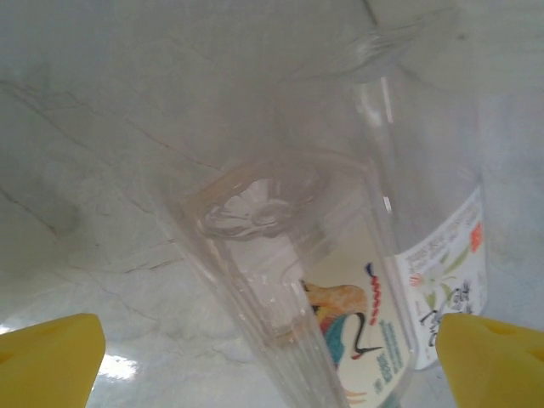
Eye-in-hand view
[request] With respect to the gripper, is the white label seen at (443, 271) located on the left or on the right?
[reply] right
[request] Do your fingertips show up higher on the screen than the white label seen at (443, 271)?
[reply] no
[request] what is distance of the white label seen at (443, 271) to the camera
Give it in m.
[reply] roughly 0.144 m
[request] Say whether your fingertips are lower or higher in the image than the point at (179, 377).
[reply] higher
